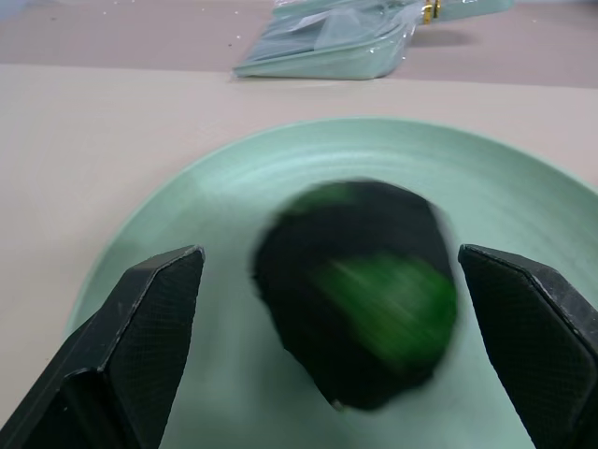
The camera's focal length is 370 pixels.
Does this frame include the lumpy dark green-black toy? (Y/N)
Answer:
Y.
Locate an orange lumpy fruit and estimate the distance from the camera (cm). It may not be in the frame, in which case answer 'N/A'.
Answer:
N/A
